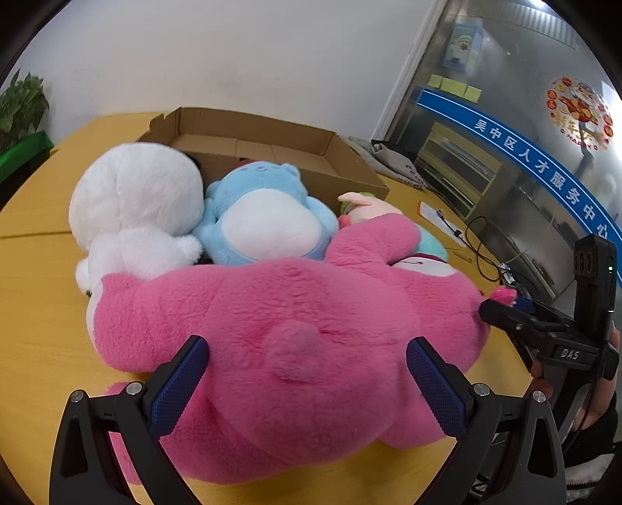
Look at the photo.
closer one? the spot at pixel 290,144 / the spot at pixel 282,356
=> the spot at pixel 282,356
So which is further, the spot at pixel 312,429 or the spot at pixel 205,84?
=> the spot at pixel 205,84
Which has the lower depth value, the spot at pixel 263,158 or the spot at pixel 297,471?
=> the spot at pixel 297,471
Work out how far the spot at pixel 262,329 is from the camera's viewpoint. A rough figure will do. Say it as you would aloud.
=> five inches
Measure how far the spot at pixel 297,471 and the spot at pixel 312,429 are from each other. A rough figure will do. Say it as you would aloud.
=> four inches
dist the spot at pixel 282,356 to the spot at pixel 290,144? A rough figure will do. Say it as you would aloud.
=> twenty-five inches
